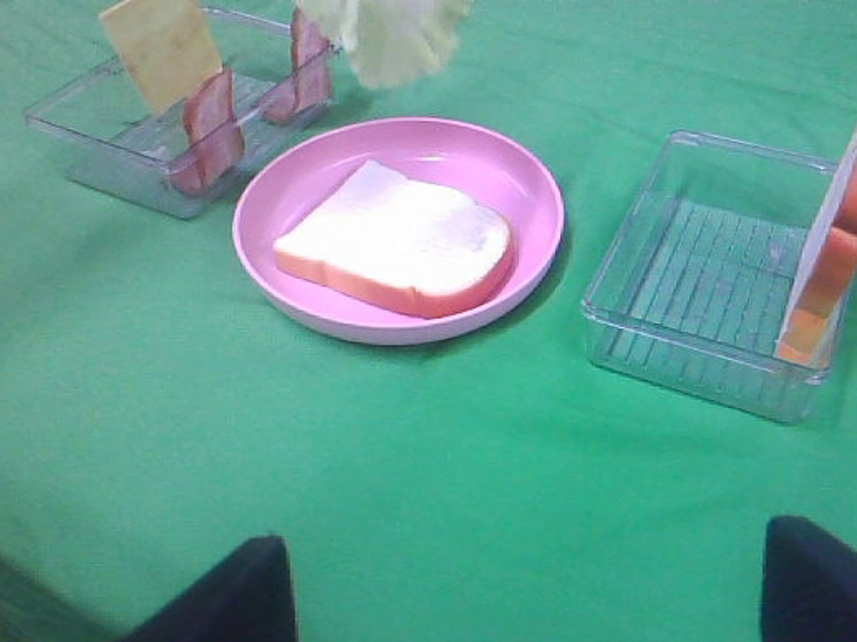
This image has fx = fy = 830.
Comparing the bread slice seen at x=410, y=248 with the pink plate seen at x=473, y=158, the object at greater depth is the pink plate.
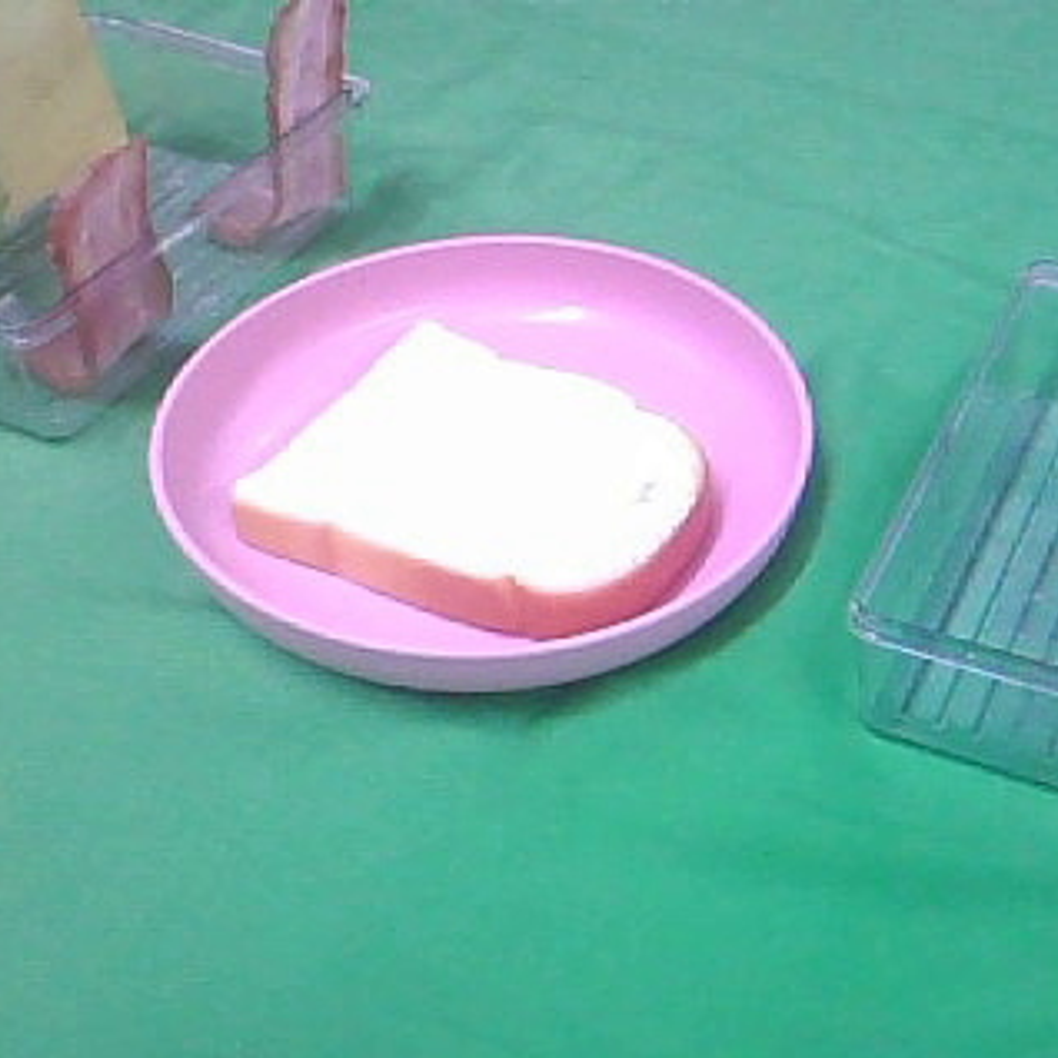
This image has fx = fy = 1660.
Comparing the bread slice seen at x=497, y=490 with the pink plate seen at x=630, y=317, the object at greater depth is the pink plate.
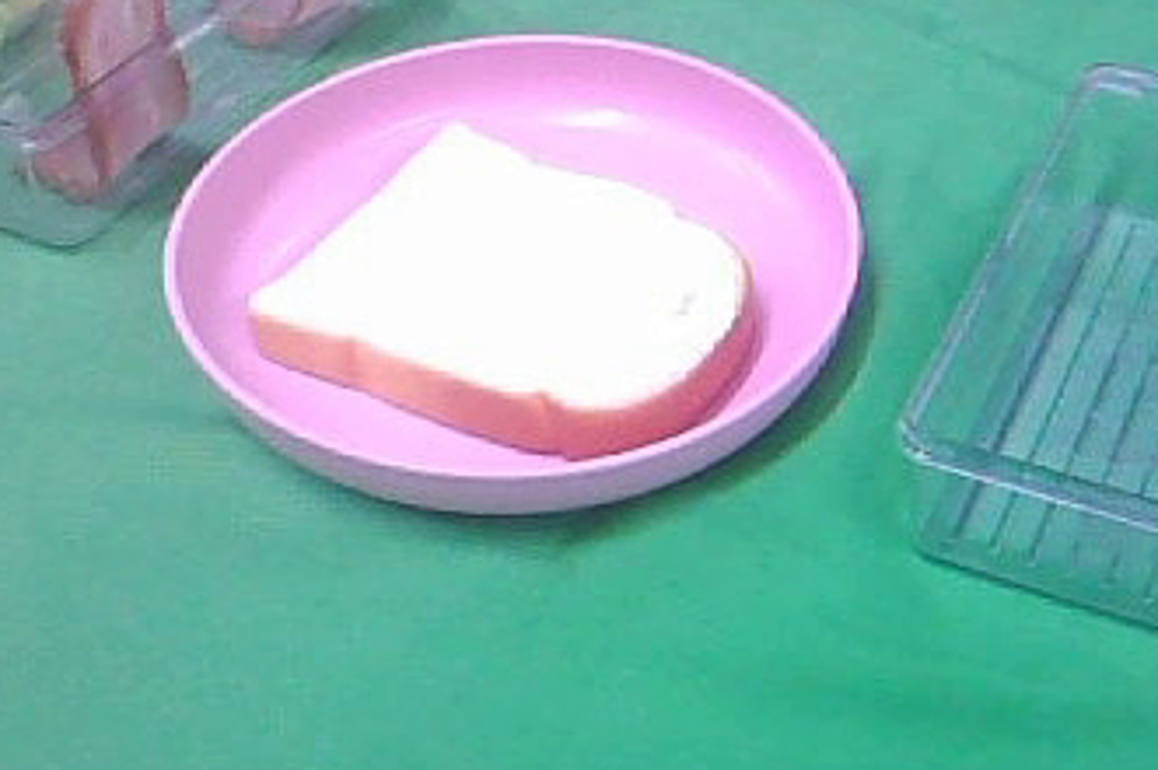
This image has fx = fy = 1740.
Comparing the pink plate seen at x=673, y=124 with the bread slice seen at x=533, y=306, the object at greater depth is the pink plate.
